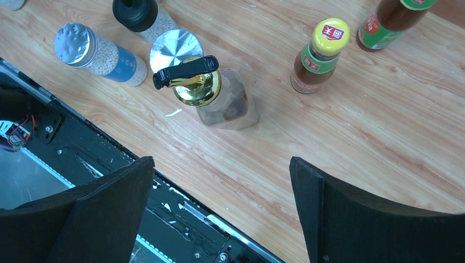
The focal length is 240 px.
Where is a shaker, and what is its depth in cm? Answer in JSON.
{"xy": [84, 49], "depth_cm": 31.0}
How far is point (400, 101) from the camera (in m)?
0.376
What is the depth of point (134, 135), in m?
0.460
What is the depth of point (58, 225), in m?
0.068
